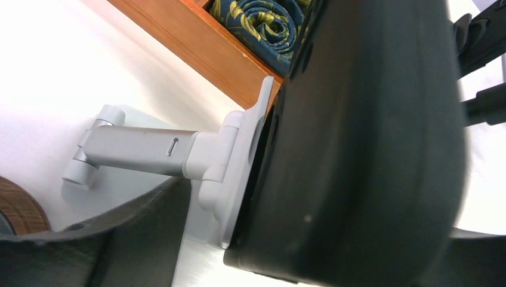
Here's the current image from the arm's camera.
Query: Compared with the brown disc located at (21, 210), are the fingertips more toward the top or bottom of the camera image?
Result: top
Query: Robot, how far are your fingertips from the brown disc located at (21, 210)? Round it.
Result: ~12 cm
